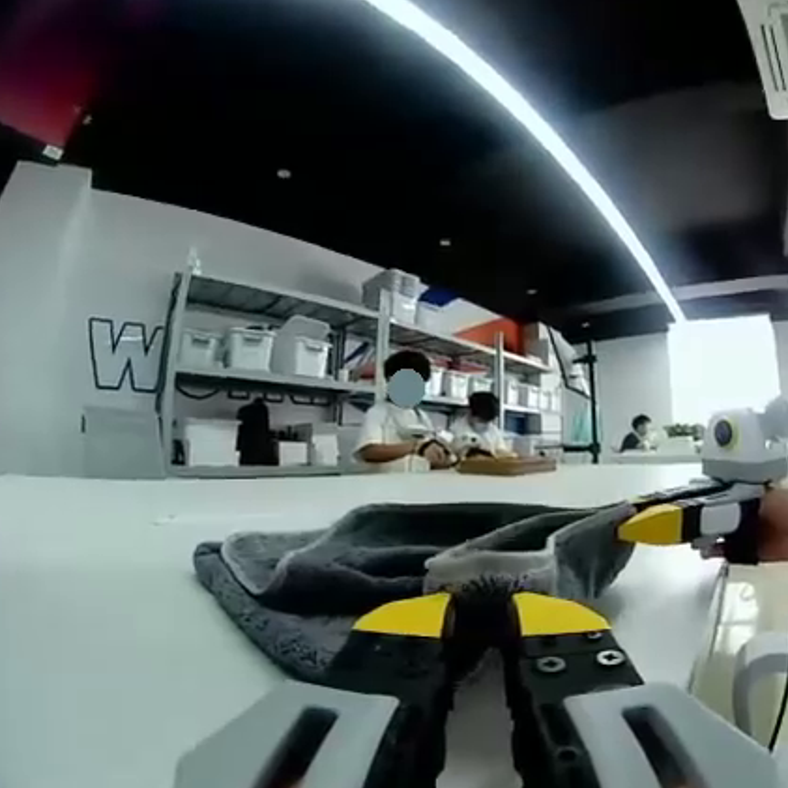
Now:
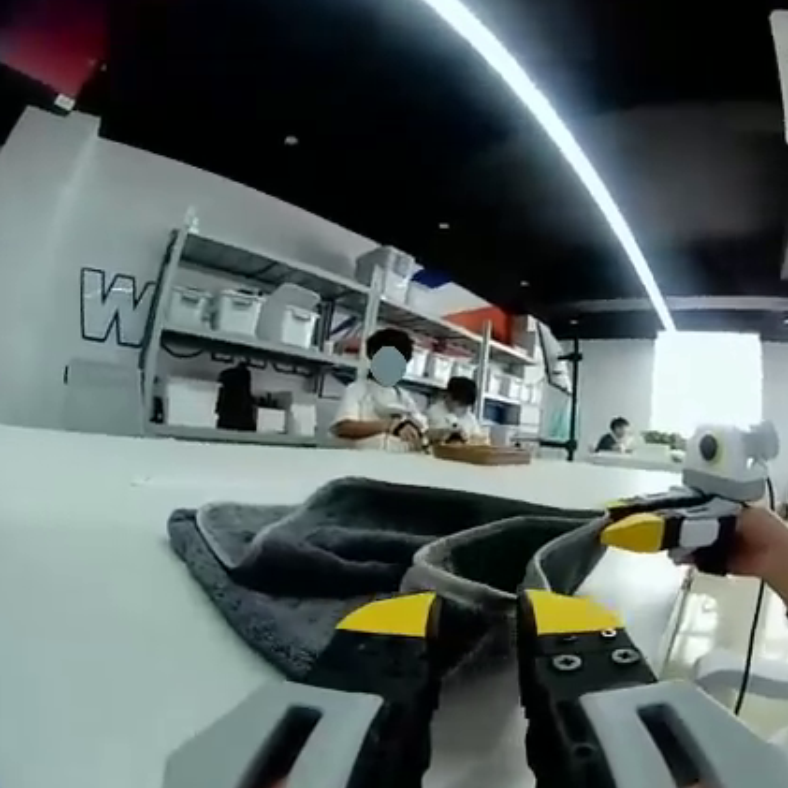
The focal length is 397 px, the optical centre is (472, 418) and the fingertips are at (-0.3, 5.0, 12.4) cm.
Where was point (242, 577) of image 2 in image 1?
[269, 601]
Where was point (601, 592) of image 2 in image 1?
[629, 589]
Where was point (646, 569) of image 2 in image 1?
[675, 563]
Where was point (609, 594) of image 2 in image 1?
[638, 590]
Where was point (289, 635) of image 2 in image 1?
[317, 653]
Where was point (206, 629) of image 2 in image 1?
[234, 654]
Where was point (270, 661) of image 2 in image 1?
[295, 675]
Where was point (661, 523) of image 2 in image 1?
[679, 512]
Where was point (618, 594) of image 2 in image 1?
[649, 590]
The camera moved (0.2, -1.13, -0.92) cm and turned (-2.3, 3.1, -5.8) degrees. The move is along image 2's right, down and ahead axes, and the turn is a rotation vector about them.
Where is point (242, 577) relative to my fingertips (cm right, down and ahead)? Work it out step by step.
In image 1: (269, 601)
Lens distortion: too large to triangulate
Depth by eye ≈ 21.0 cm
Right of the camera ≈ -14.9 cm
Down from the camera ≈ 10.3 cm
From the fingertips = (right, down, depth) − fingertips = (-14.9, 10.3, 21.0) − (-0.3, 5.0, 12.4) = (-14.6, 5.3, 8.6) cm
Between the fingers? no
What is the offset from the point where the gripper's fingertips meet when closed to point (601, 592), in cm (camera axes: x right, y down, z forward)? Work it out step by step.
In image 1: (629, 589)
Lens distortion: too large to triangulate
Depth by eye ≈ 27.2 cm
Right of the camera ≈ 9.9 cm
Down from the camera ≈ 13.4 cm
From the fingertips = (right, down, depth) − fingertips = (9.9, 13.4, 27.2) − (-0.3, 5.0, 12.4) = (10.2, 8.4, 14.8) cm
Between the fingers? no
